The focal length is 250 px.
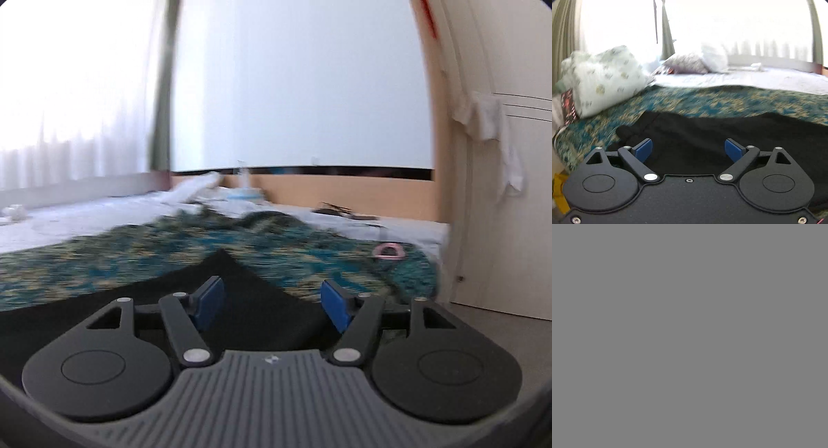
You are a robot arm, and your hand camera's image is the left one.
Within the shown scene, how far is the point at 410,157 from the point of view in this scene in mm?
601

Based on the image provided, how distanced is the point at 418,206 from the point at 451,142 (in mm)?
399

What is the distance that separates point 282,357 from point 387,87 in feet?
2.47

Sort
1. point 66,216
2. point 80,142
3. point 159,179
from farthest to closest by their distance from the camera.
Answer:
point 159,179
point 80,142
point 66,216

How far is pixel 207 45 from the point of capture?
3.792ft

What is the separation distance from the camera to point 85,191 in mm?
1309

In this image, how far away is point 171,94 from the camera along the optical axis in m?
1.49

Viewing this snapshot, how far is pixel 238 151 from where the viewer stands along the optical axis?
1.07m

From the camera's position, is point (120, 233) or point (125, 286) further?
point (120, 233)

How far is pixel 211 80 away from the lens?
1157 mm

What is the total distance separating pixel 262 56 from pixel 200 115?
0.51 metres

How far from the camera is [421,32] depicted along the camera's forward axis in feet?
1.61

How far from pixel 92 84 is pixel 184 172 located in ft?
3.05

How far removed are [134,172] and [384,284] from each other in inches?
67.19

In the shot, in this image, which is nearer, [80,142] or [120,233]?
[120,233]

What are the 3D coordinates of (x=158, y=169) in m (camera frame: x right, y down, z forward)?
(-0.798, -0.347, 1.641)

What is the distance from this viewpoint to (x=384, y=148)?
25.58 inches

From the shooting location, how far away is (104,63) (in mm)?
1230

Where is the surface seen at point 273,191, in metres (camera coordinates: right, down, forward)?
(-0.002, -0.104, 0.958)

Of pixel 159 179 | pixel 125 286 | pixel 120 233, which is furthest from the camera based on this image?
pixel 159 179

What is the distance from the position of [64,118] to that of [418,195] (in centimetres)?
187.2

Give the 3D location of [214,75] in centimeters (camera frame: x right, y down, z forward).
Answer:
(-29.5, -72.5, 112.7)
